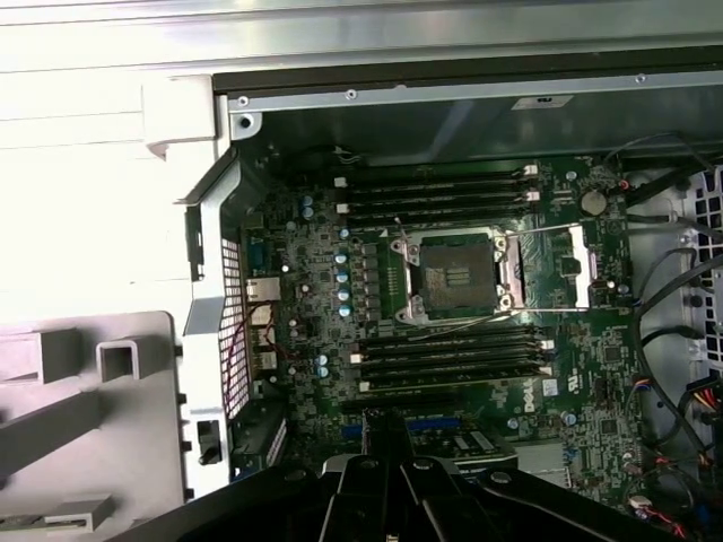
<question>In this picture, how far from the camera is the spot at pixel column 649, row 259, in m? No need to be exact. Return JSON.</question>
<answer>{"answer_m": 0.37}</answer>
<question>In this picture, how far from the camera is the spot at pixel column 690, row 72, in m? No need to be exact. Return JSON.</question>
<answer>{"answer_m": 0.21}</answer>
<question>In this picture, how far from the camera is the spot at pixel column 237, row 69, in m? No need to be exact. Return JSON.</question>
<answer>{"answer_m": 0.37}</answer>
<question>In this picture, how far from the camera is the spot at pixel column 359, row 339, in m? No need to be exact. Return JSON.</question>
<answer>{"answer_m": 0.35}</answer>
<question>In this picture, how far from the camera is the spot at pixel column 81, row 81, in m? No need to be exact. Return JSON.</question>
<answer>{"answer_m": 0.37}</answer>
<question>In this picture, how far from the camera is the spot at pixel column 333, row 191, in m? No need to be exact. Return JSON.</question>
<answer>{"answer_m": 0.35}</answer>
